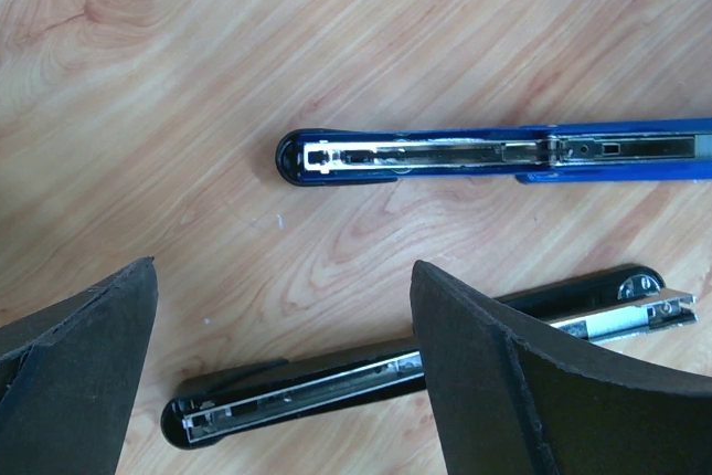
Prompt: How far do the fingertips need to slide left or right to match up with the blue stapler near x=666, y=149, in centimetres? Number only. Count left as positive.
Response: -20.3

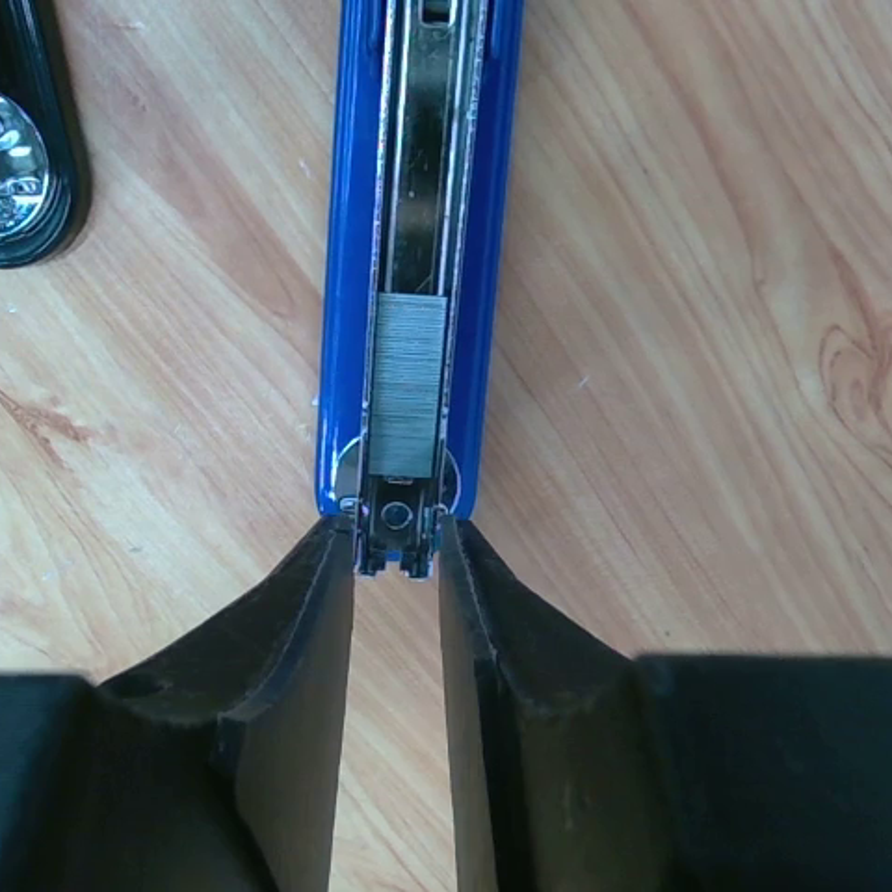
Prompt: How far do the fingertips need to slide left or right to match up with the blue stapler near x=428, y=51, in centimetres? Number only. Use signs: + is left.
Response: -1.1

